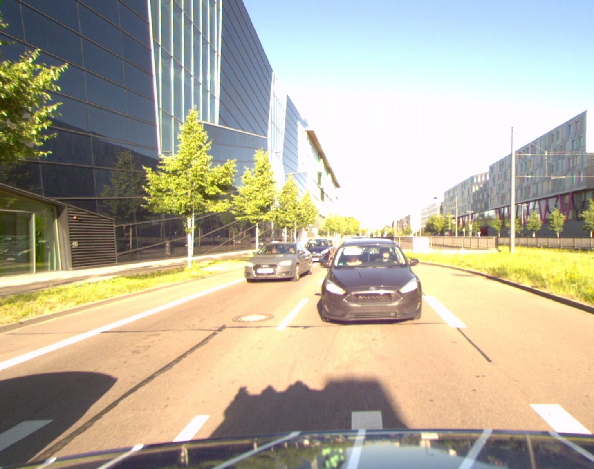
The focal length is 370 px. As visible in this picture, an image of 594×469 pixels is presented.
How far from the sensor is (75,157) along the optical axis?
17227 millimetres

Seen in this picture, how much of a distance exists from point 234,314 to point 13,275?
1301 cm

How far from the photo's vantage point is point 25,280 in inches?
573

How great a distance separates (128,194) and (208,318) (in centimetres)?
1422

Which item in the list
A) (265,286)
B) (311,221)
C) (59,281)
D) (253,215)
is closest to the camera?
(265,286)

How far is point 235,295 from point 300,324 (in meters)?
4.51

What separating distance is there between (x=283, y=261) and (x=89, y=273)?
880 centimetres

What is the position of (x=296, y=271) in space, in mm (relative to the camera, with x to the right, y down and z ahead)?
(111, 1291, 12845)

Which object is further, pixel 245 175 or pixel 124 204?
pixel 245 175

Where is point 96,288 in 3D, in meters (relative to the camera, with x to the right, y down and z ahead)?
(-5.91, 1.66, 12.64)

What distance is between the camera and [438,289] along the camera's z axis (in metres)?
10.9

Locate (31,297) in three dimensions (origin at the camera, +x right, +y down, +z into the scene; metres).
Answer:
(-6.70, 1.68, 11.11)

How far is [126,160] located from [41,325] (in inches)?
537

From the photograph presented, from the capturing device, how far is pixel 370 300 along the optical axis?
569 centimetres

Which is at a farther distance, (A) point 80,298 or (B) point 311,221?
(B) point 311,221

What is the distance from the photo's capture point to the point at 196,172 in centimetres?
1625

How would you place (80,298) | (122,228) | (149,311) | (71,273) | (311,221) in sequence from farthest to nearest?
(311,221) > (122,228) > (71,273) > (80,298) > (149,311)

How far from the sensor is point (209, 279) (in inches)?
627

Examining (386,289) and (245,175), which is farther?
(245,175)

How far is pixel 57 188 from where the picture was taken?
53.3 feet

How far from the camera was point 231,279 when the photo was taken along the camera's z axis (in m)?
16.1

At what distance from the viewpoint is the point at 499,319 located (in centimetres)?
680

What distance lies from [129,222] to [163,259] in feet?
12.2
